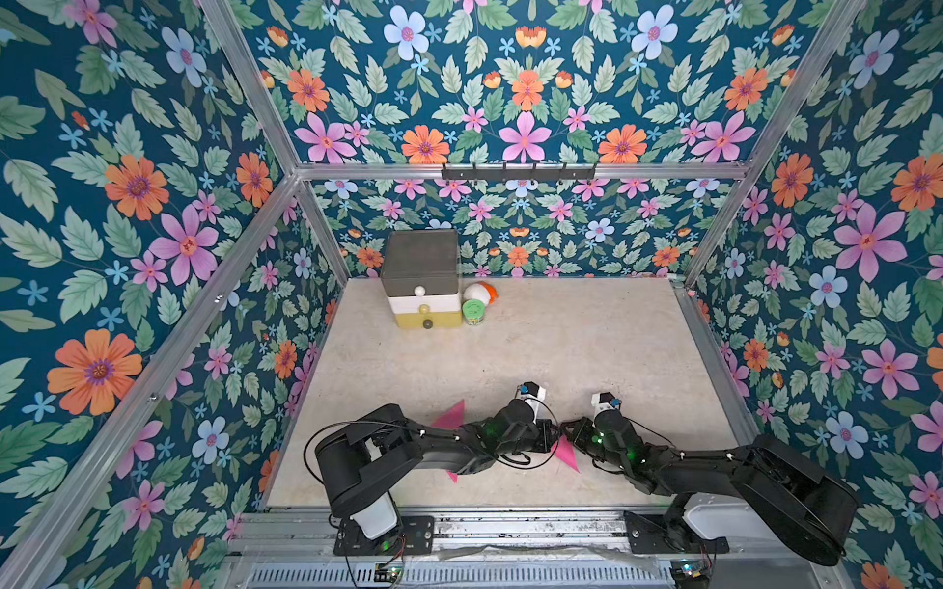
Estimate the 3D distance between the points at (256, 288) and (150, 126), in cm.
35.4
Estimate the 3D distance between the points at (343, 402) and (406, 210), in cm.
56.7
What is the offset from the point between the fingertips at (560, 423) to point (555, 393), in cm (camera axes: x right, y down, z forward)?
-0.2, -5.6, 7.2
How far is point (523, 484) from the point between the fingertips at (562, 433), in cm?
14.6
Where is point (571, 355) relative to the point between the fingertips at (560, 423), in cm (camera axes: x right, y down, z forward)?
5.9, -14.9, 15.2
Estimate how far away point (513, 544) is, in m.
0.742
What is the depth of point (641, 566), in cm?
70.5
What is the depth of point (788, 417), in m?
0.857
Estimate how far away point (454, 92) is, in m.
0.810
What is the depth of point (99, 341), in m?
0.512
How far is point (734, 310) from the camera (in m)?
1.043
